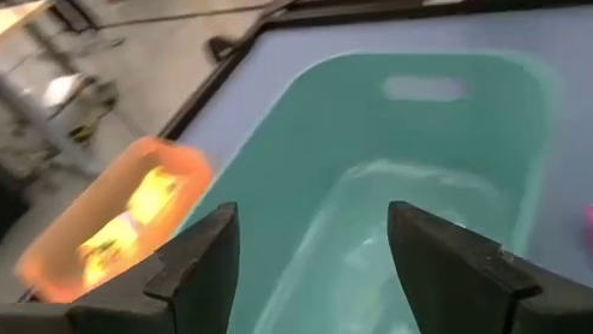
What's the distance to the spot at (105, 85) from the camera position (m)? 2.872
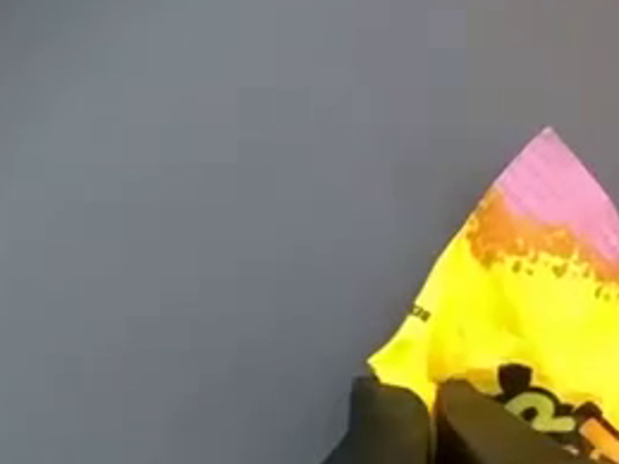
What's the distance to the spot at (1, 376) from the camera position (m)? 0.104
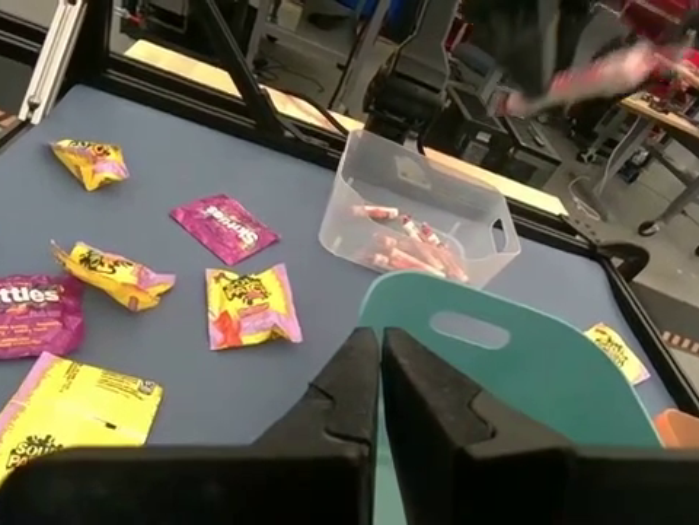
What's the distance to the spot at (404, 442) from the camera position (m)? 0.083
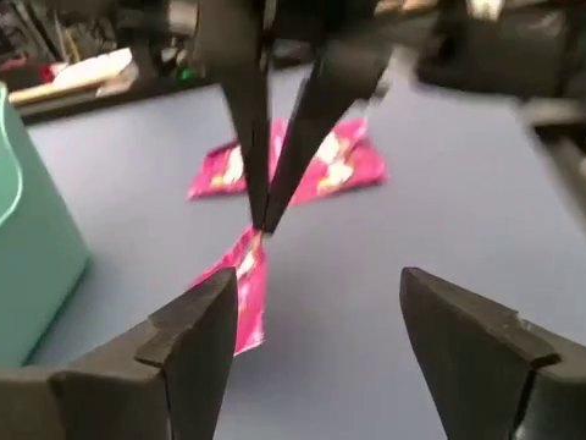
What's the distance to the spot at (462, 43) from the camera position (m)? 0.141
